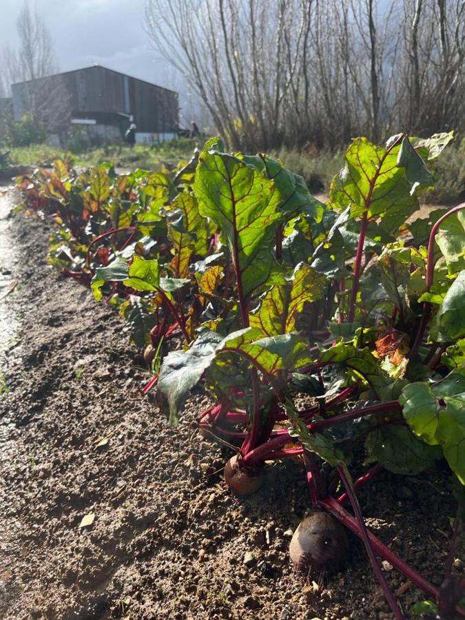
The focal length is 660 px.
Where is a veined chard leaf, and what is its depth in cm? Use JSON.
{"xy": [240, 211], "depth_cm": 90.2}
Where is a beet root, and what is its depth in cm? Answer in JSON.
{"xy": [319, 545], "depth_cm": 89.7}
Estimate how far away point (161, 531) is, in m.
0.930
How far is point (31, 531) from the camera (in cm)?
95.0
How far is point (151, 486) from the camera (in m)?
0.947
